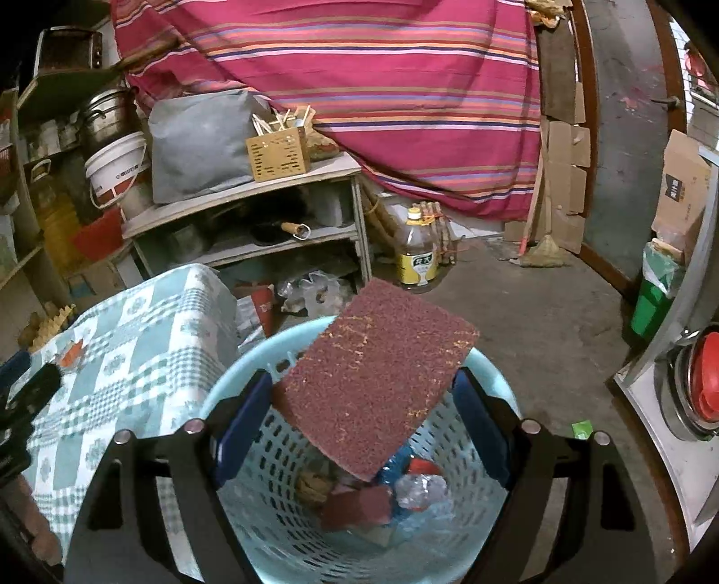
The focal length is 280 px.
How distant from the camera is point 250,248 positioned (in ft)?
2.686

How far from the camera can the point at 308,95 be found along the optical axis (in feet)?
2.602

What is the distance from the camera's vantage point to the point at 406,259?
102.4 centimetres

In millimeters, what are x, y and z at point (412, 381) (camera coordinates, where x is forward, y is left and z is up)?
(107, -21, -35)

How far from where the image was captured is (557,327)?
0.855 m

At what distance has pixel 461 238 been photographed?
1.389 m

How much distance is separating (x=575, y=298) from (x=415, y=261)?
76.1cm

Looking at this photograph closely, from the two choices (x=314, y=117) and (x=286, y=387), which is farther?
(x=314, y=117)

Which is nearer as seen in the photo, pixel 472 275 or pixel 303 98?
pixel 303 98

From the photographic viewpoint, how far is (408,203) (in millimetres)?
1183

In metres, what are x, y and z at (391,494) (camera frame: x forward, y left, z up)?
(0.256, -0.036, -0.229)

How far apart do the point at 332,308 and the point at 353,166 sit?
0.515m

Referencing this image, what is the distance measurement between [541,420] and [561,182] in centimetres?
117.9

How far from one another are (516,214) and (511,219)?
0.041 m

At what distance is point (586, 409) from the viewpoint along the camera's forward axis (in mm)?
579

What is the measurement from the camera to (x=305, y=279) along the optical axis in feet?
3.186

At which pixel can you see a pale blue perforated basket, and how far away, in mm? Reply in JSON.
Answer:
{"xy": [359, 516], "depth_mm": 241}

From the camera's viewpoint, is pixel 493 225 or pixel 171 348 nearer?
pixel 171 348
